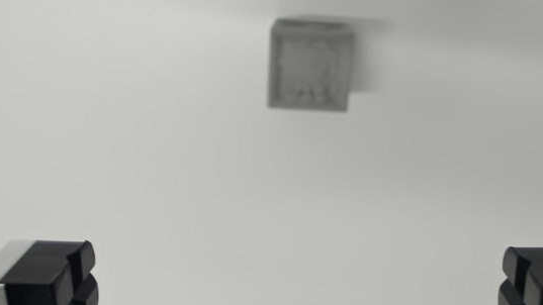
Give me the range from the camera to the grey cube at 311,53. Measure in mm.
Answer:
335 millimeters
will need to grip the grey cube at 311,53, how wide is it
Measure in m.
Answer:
0.053 meters
